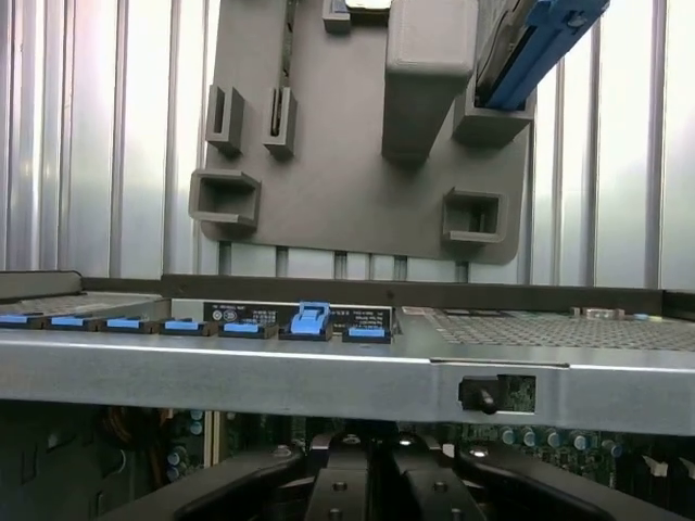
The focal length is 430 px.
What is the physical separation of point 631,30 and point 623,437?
0.260 metres

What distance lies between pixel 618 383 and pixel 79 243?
323 millimetres

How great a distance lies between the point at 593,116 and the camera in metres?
0.278

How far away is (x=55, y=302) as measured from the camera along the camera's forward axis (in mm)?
235

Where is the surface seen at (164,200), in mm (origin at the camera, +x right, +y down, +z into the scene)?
(-126, -45, 295)

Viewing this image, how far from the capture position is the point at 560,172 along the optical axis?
0.279 meters

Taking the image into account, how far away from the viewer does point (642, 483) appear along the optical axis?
9.70 inches

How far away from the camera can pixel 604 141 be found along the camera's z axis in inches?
10.90

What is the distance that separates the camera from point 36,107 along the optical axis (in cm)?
30.2

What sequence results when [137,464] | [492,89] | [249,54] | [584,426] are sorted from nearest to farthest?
1. [584,426]
2. [492,89]
3. [137,464]
4. [249,54]

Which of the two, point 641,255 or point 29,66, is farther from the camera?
point 29,66

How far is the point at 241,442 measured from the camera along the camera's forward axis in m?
0.271

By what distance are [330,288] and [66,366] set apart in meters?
0.165

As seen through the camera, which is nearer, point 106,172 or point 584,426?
point 584,426

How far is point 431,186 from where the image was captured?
281 millimetres

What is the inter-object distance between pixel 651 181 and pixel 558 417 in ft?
0.768

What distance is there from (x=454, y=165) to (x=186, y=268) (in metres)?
0.193

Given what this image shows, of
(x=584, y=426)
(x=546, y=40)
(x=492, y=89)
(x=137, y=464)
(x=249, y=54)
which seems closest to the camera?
(x=584, y=426)

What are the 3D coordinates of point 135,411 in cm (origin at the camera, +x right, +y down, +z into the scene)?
(-11.1, 7.7, 22.4)

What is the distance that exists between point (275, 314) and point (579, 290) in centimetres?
19.0

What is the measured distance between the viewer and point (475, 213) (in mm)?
271

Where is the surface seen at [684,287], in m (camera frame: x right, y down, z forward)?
(0.215, 0.014, 0.269)

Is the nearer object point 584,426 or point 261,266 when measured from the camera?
point 584,426
